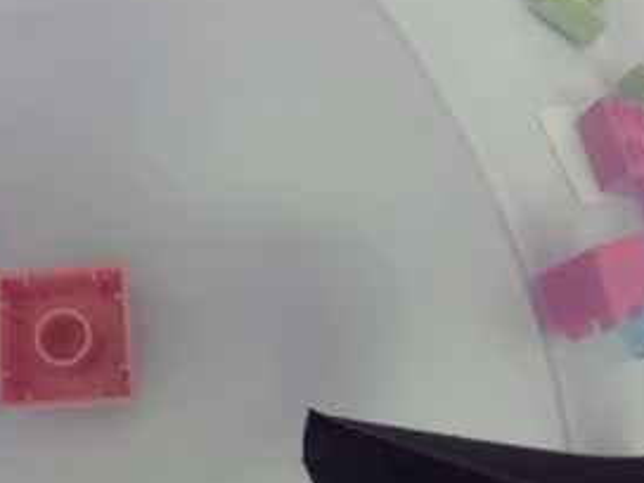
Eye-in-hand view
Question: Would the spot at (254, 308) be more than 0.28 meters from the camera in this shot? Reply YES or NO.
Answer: NO

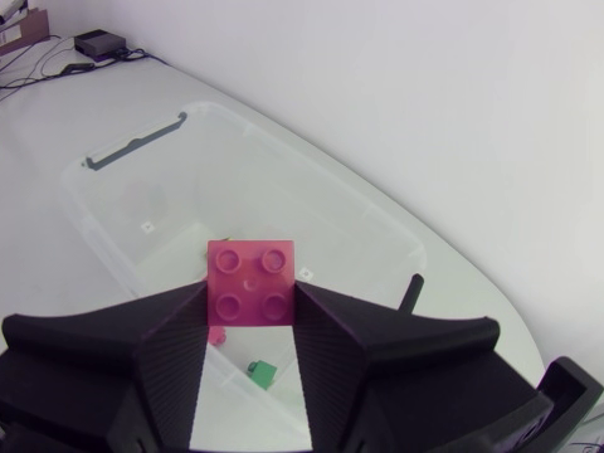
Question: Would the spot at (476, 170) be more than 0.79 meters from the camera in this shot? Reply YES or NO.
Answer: NO

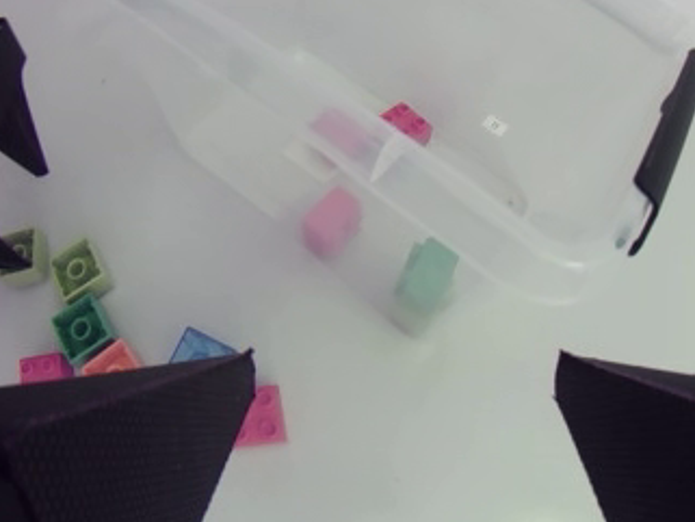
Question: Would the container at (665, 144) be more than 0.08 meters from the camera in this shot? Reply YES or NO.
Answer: YES

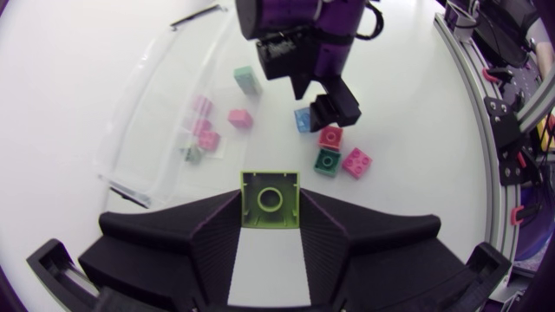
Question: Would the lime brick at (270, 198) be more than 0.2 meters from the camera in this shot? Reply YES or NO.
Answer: NO

